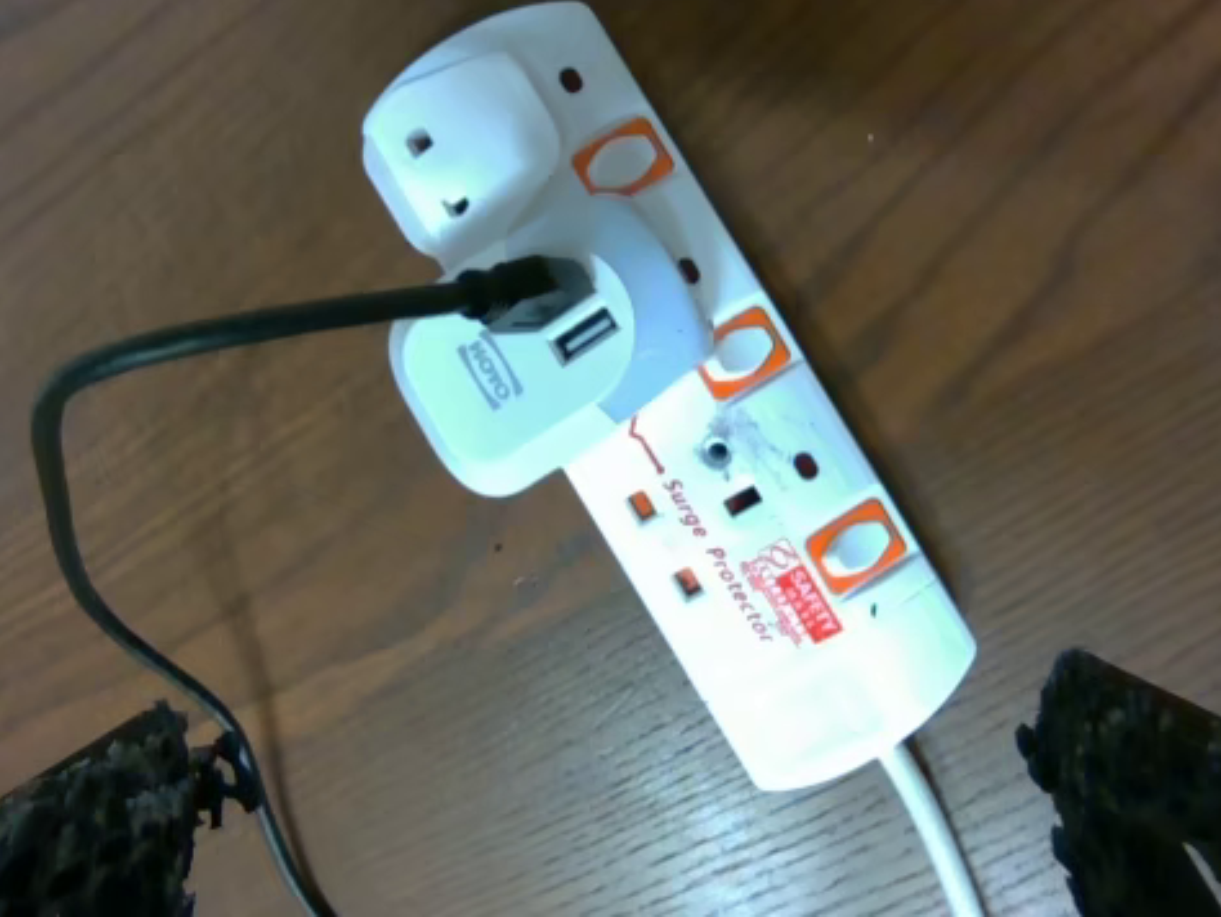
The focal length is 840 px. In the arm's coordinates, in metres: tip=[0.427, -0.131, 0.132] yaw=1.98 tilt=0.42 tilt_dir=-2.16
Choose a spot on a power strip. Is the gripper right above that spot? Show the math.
Power strip: at (740, 506)
Where the gripper would land: (697, 552)
Offset right in the picture ≈ 0.010 m
Offset up in the picture ≈ 0.013 m
Picture right, in the arm's axes = (cos(yaw), sin(yaw)) = (cos(1.98), sin(1.98)) = (-0.398, 0.917)
Picture up, in the arm's axes = (-sin(yaw), cos(yaw)) = (-0.917, -0.398)
Move = offset right × picture right + offset up × picture up = 0.010 × (-0.398, 0.917) + 0.013 × (-0.917, -0.398) = (-0.016, 0.004) m
Goal = tip + move = (0.427, -0.131) + (-0.016, 0.004) = (0.411, -0.127) m
Length of the move = √((-0.016)² + 0.004²) = 0.016 m
Lined up (within 0.02 m)? 0.016 < 0.02, so yes
